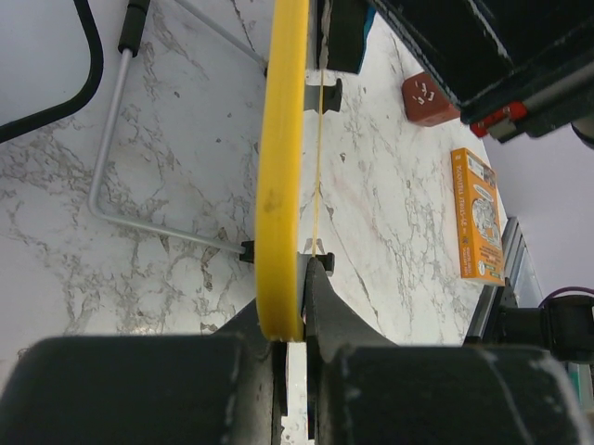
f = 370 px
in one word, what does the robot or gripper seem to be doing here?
gripping
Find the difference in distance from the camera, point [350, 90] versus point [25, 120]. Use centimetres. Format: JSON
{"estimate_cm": 21}
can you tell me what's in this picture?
a close-up from a gripper camera shows a long yellow object in front of a bent metal rod frame on a white marbled surface, with black equipment, a reddish-brown block and an orange box nearby.
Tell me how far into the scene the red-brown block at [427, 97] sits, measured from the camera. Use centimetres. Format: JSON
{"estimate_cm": 44}
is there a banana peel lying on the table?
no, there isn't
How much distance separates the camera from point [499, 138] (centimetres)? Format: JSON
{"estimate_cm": 14}
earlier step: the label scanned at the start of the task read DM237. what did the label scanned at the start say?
it said DM237
